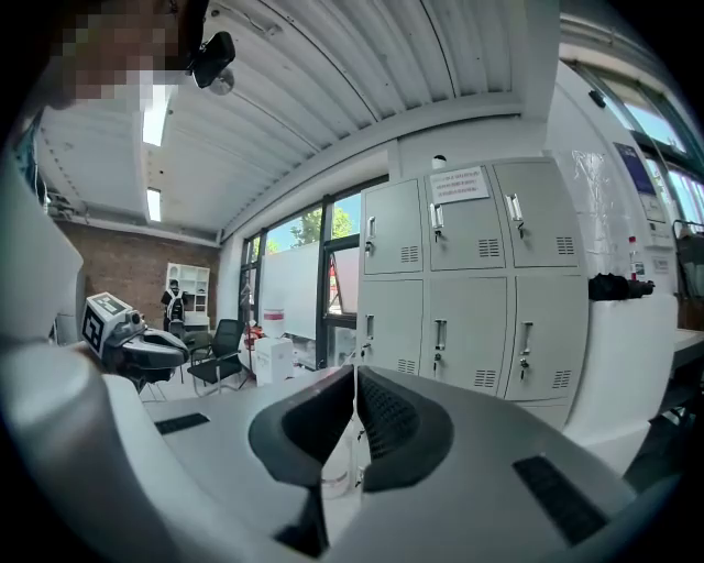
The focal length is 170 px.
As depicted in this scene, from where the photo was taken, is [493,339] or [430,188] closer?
[493,339]

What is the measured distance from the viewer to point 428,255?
61.8 cm

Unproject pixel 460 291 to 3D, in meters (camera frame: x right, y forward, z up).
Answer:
(0.380, 0.540, -0.037)

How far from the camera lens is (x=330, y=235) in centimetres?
202.7

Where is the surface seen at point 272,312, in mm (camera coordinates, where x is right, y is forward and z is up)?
(-838, 1569, -316)

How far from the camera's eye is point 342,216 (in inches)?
79.00

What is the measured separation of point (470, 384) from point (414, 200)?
771 millimetres

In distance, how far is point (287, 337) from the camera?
2.345 metres

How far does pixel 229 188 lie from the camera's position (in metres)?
2.144

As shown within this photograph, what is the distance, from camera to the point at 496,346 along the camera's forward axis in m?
0.445

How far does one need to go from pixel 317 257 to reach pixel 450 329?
72.68 inches

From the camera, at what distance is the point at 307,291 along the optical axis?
7.085 feet

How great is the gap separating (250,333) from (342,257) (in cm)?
172.6

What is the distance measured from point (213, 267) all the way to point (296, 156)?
3760mm

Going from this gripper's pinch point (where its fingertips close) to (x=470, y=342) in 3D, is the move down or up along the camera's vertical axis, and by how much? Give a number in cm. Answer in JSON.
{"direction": "down", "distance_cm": 16.1}

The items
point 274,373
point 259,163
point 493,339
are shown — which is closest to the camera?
point 493,339

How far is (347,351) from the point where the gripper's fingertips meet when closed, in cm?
192.7

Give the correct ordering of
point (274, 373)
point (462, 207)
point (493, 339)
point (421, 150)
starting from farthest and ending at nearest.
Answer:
point (274, 373), point (421, 150), point (462, 207), point (493, 339)

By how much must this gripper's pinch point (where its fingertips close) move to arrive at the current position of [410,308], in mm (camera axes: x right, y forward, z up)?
(229, 529, -53)

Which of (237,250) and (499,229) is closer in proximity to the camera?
(499,229)

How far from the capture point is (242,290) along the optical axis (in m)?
3.313

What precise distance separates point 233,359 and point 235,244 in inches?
111.69

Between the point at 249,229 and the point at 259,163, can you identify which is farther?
the point at 249,229

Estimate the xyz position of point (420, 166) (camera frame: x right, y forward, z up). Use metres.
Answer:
(0.541, 1.150, 0.948)

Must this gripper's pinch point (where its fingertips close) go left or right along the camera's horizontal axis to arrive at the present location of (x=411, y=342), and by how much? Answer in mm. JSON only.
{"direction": "right", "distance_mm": 233}

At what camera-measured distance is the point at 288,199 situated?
2.126 m

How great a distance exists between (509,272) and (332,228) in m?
1.923
